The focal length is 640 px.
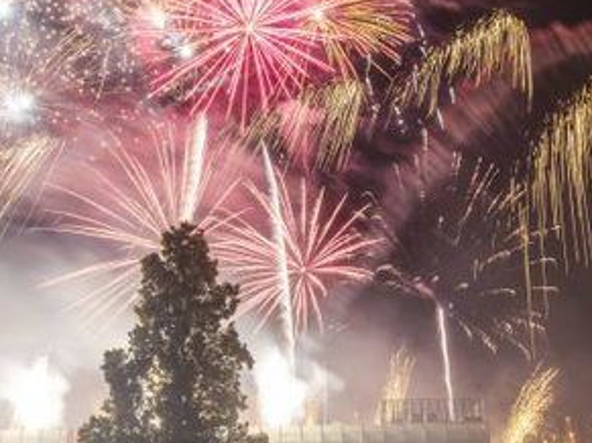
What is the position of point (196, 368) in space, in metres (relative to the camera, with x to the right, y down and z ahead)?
(-4.50, 6.71, 28.44)

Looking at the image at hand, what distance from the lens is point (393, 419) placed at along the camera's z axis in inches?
2265

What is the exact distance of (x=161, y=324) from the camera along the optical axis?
28967 mm

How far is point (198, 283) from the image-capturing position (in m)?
29.5

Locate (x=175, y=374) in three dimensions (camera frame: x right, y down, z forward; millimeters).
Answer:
(-5352, 6909, 28099)

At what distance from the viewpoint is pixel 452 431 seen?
5585 cm

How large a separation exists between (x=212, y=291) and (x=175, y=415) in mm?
5788

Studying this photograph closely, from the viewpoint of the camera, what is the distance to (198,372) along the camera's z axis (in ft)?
93.1

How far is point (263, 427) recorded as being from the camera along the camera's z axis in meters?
58.9

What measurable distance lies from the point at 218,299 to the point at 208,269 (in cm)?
156

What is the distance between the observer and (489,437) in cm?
5612

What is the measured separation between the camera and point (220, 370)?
28.7 meters

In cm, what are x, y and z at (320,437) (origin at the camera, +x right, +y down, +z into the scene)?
(219, 1964, 5633)

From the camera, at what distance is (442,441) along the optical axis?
5536 centimetres

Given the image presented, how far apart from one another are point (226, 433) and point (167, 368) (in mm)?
4000
